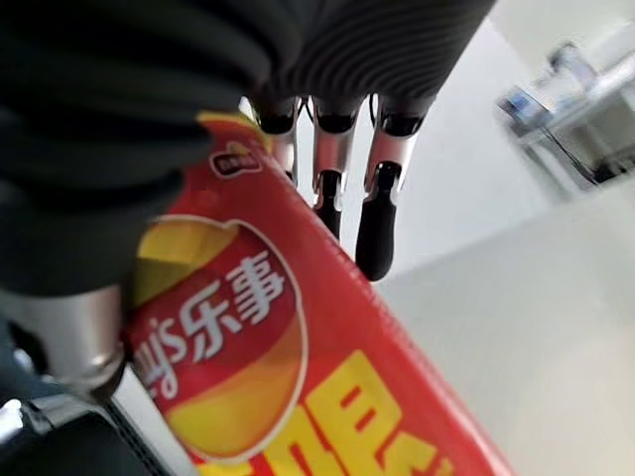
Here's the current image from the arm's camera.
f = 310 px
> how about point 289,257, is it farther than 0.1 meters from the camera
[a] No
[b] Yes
[a]
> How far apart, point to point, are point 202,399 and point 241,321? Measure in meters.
0.018 meters.
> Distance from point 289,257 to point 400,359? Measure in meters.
0.033 meters.
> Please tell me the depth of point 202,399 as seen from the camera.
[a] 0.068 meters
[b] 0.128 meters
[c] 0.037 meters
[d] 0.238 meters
[a]
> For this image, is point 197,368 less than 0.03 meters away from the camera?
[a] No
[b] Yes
[a]
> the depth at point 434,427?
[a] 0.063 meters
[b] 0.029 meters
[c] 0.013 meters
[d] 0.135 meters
[a]
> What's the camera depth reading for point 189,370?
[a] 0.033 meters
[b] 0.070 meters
[b]
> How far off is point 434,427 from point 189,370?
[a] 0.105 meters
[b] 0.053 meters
[b]
